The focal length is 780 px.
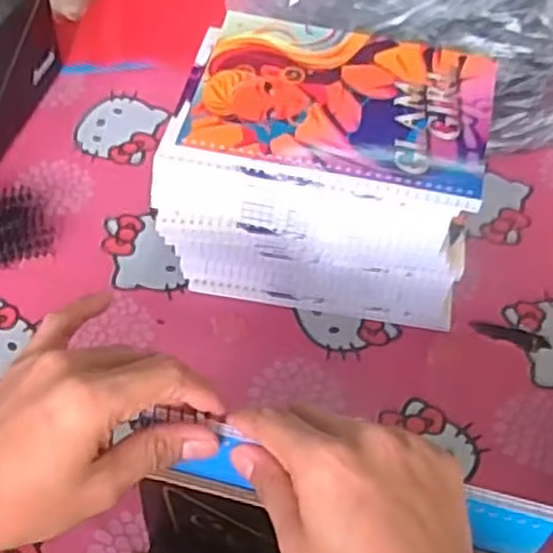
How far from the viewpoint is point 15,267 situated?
60.3 cm

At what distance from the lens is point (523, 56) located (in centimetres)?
64.7

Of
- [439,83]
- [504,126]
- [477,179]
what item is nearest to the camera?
[477,179]

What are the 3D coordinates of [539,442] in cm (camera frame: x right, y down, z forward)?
(18.1, 11.6, 54.2)

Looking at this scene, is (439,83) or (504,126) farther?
(504,126)

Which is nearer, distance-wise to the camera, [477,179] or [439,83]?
[477,179]

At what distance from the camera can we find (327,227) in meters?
0.540

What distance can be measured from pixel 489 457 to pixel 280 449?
26.1cm

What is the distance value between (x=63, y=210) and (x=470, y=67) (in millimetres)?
328

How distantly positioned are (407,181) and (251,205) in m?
0.103

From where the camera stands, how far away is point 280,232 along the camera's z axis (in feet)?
1.794

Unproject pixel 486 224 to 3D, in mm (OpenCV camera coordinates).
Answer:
(171, -39, 671)

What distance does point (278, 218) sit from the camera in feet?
1.775

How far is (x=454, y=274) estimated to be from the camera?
561mm

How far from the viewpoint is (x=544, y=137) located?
2.306 feet

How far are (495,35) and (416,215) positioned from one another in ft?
0.665

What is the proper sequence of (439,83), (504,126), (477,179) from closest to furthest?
(477,179) < (439,83) < (504,126)

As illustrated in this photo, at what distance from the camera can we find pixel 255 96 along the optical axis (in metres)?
0.556

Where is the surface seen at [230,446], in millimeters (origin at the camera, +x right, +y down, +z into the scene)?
(-22, 80, 360)

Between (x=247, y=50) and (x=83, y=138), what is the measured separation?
7.55 inches

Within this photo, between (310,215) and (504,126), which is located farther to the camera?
(504,126)

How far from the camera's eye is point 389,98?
57.0 cm

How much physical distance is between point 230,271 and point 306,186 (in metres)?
0.103
